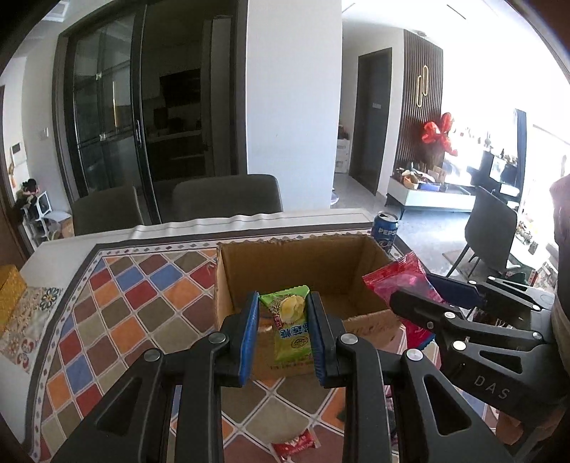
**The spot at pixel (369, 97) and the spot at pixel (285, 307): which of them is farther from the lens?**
the spot at pixel (369, 97)

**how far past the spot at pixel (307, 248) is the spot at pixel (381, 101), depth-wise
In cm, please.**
200.0 centimeters

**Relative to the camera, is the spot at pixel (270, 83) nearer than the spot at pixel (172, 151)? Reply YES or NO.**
YES

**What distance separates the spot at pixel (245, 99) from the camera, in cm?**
107.6 centimeters

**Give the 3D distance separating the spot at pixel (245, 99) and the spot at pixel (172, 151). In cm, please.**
231.6 centimeters

